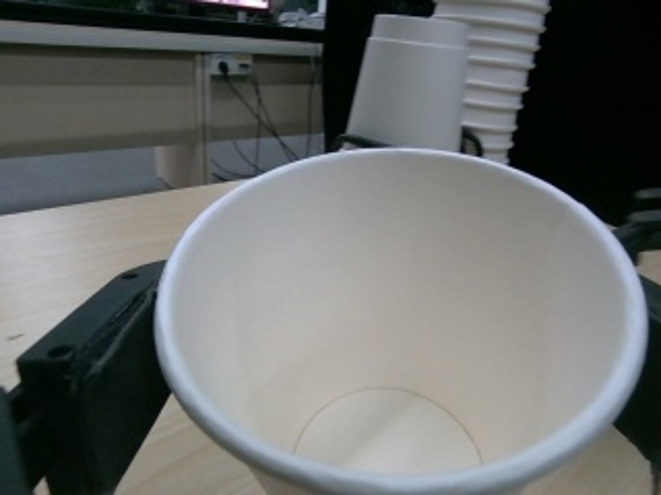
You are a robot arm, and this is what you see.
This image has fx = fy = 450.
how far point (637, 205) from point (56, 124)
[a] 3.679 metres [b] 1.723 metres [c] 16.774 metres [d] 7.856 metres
b
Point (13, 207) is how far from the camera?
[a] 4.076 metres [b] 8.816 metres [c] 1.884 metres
c
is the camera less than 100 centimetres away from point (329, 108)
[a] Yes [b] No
b
